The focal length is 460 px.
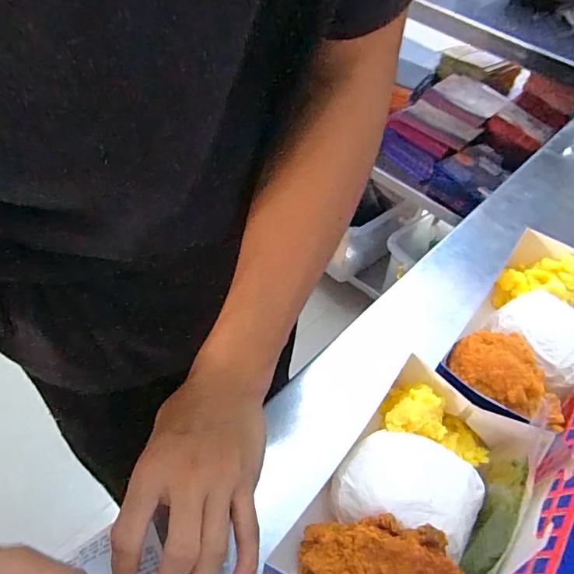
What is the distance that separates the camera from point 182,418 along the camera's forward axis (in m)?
0.301

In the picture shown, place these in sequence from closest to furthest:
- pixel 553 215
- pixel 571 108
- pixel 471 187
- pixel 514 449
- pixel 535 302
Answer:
pixel 514 449 < pixel 535 302 < pixel 553 215 < pixel 471 187 < pixel 571 108

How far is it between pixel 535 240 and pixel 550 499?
29.8 cm

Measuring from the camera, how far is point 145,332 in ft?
1.315

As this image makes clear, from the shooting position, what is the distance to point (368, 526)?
24.6cm

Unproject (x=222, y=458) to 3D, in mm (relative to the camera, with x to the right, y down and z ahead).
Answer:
(-42, 112, 285)

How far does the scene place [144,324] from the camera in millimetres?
395

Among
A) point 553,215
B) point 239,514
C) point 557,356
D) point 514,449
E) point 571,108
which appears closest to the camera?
point 239,514

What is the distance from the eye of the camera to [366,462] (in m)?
0.287

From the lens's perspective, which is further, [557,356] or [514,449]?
[557,356]

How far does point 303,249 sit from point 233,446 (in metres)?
0.142

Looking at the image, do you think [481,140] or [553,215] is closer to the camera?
[553,215]

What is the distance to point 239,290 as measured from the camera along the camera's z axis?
33.4 centimetres

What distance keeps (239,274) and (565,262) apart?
0.288 m

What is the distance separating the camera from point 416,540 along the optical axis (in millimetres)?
232

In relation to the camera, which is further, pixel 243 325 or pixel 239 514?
pixel 243 325

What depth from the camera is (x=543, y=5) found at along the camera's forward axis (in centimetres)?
92.3

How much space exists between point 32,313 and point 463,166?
0.974m

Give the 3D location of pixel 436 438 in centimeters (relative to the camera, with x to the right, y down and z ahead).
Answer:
(10.4, 10.6, 30.8)

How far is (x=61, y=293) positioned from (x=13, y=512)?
20.4 cm

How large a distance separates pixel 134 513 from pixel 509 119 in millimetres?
1293

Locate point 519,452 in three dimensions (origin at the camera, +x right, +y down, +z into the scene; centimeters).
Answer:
(16.1, 11.5, 30.5)

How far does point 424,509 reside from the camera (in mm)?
264
